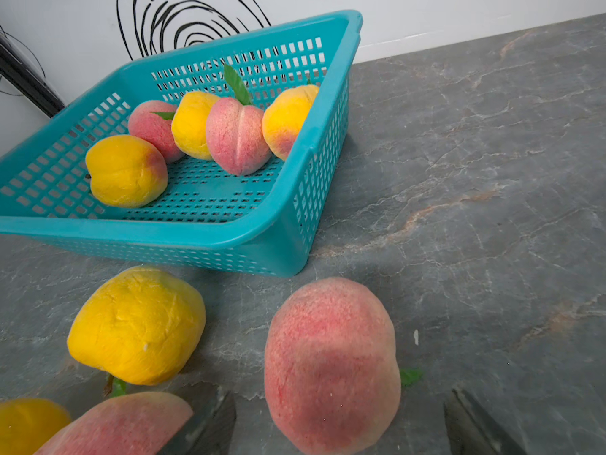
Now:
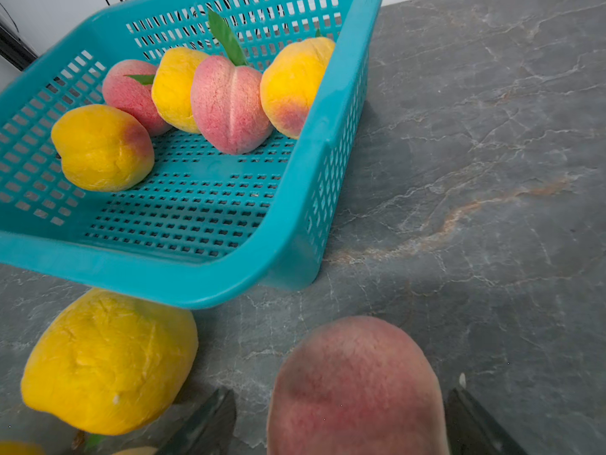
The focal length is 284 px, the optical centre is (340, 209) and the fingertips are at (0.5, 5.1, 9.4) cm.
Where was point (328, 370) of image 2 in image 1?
[309, 300]
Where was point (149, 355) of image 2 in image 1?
[171, 317]
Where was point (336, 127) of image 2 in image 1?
[318, 139]
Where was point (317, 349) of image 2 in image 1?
[302, 291]
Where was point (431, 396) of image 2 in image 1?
[381, 320]
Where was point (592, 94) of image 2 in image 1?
[517, 128]
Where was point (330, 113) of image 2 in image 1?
[313, 130]
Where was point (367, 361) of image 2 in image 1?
[336, 293]
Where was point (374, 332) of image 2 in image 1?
[343, 281]
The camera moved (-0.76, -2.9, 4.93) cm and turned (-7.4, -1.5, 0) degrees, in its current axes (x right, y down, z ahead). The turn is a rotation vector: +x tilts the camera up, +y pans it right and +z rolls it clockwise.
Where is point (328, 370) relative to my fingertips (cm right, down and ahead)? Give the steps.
Same point in image 1: (309, 300)
Lens distortion: small
Corrected for the turn = (309, 300) rotated by (7.4, 1.5, 0) degrees = (317, 261)
Shift in y = 261 - 370 = -109 px
Pixels from centre = 261 - 209 = 52 px
Depth = (focal length * move down - pixels from centre * move ahead) / shift = (284 * (-2.9) - 52 * 4.93) / (-109) = (-823.6 - 256.36) / (-109) = -1079.96 / (-109) = 9.9 cm
Right of the camera: about -0.4 cm
Down from the camera: about 5.2 cm
From the fingertips = (right, down, depth) - fingertips = (-0.4, 5.2, 9.9) - (0.5, 5.1, 9.4) = (-0.9, 0.1, 0.5) cm
If I closed now, would that point be between the fingertips? yes
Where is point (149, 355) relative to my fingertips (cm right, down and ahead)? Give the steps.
Same point in image 1: (171, 317)
Lens distortion: small
Corrected for the turn = (171, 317) rotated by (7.4, 1.5, 0) degrees = (187, 276)
Shift in y = 276 - 355 = -79 px
Pixels from centre = 276 - 209 = 67 px
Depth = (focal length * move down - pixels from centre * move ahead) / shift = (284 * (-2.9) - 67 * 4.93) / (-79) = (-823.6 - 330.31) / (-79) = -1153.91 / (-79) = 14.6 cm
Right of the camera: about -9.8 cm
Down from the camera: about 7.0 cm
From the fingertips = (right, down, depth) - fingertips = (-9.8, 7.0, 14.6) - (0.5, 5.1, 9.4) = (-10.3, 1.9, 5.2) cm
If I closed now, would that point be between the fingertips? no
